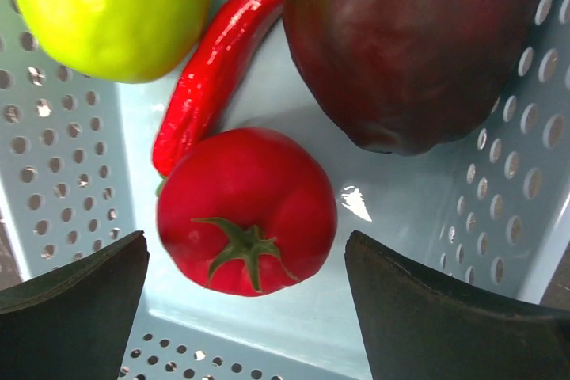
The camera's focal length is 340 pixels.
The axial distance from the jaws to the maroon fruit at (404, 63) is 0.3 inches.
For the fingertips to be even with the red chilli at (210, 79), the arm must advance 2.4 inches.
The blue basket at (48, 142) lies to the gripper's left.
Of the green fruit at (112, 32) and the red tomato at (246, 210), the one the claw is nearest to is the red tomato.
